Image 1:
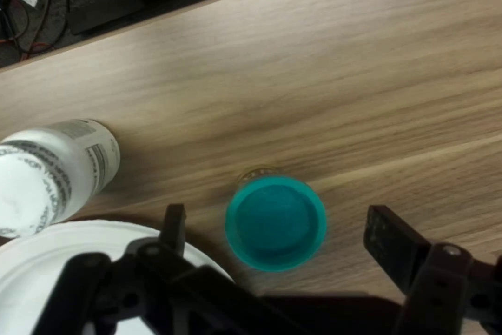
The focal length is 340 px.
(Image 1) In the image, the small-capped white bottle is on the left.
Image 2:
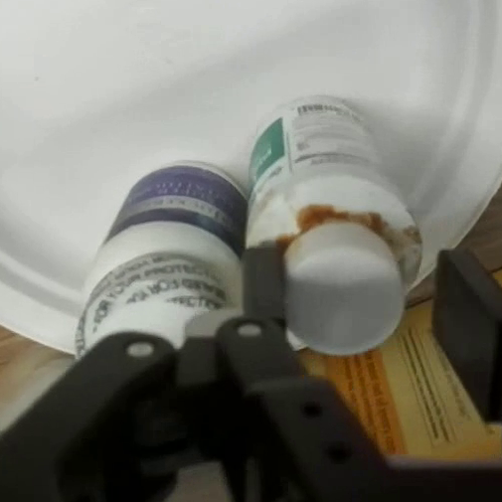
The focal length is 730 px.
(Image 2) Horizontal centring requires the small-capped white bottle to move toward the left.
